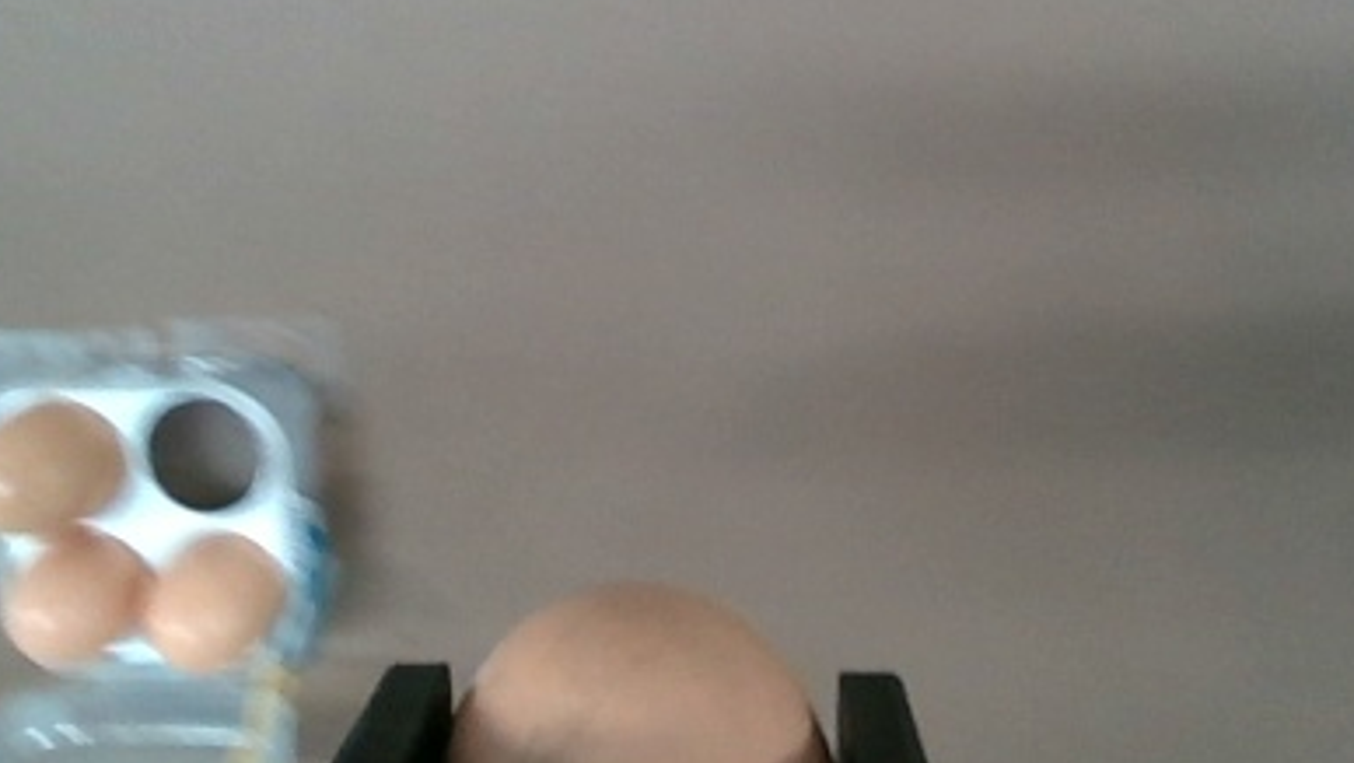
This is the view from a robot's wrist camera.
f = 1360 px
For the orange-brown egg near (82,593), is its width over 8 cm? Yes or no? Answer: No.
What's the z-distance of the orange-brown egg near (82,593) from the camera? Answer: 42.1 cm.
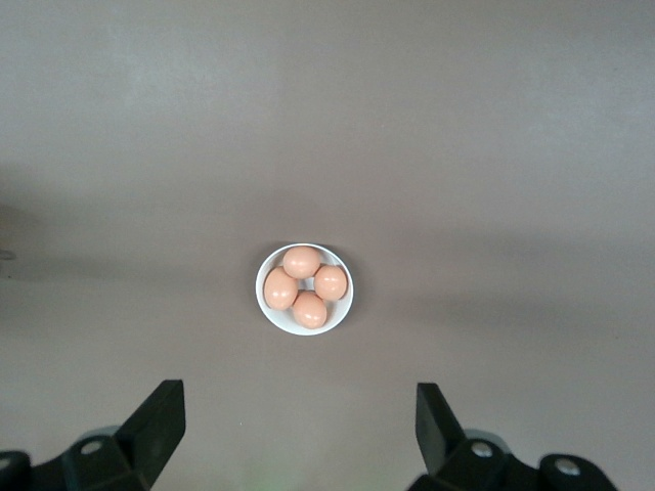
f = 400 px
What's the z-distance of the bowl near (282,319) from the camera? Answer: 50.2 cm.
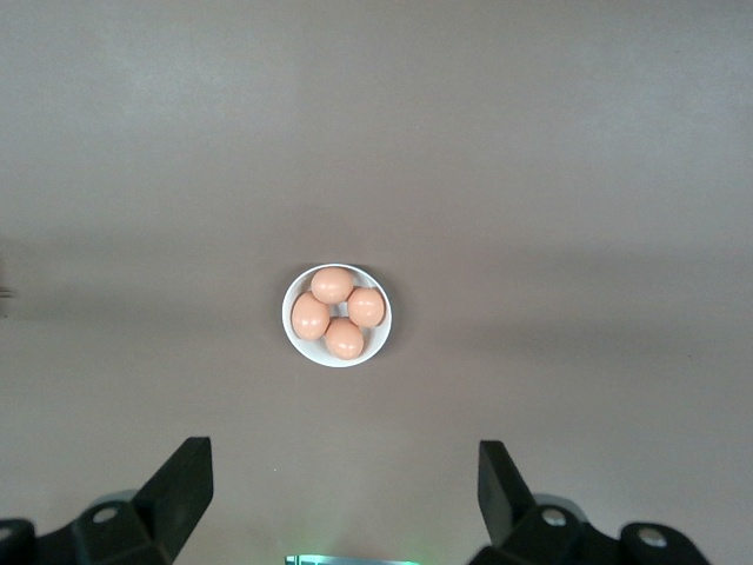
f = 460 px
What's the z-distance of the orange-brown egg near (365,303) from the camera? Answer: 48.9 cm.
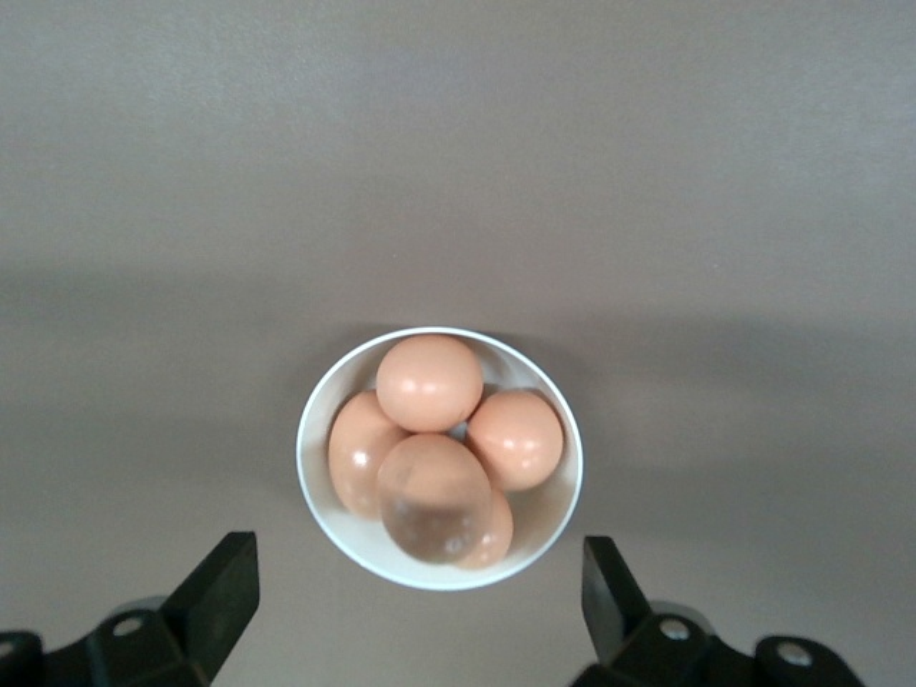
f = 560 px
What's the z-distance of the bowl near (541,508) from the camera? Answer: 24.4 cm.
